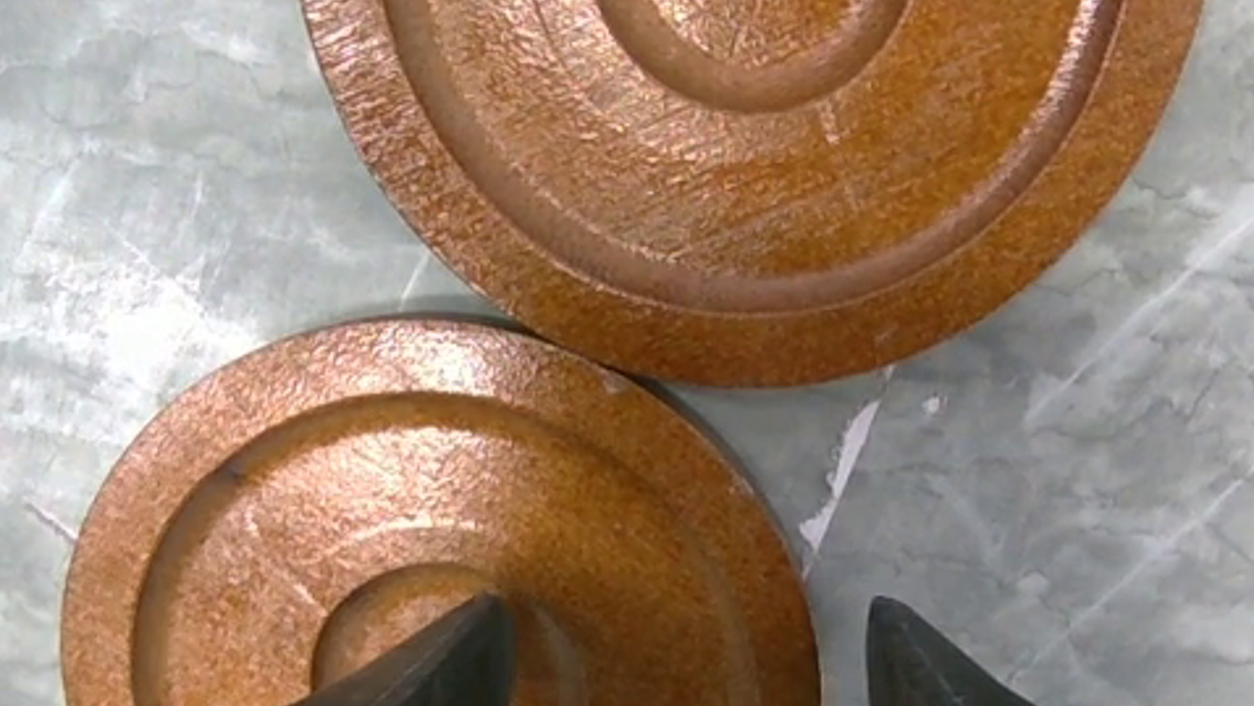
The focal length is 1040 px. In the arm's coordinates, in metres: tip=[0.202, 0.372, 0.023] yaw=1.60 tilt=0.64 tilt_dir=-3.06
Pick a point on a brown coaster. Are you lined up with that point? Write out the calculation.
Brown coaster: pixel (363, 476)
Spot straight below the gripper: (687, 621)
Error right in the picture ~ -0.045 m
Error up in the picture ~ 0.021 m
Picture right, in the arm's axes = (cos(yaw), sin(yaw)) = (cos(1.60), sin(1.60)) = (-0.029, 1.000)
Picture up, in the arm's axes = (-sin(yaw), cos(yaw)) = (-1.000, -0.029)
Move = error right * picture right + error up * picture up = -0.045 * (-0.029, 1.000) + 0.021 * (-1.000, -0.029) = (-0.020, -0.046) m
Goal = tip + move = (0.202, 0.372) + (-0.020, -0.046) = (0.182, 0.326) m
Length of the move = sqrt((-0.020)**2 + (-0.046)**2) = 0.050 m
Lined up (within 0.02 m)? 0.050 >= 0.02, so no
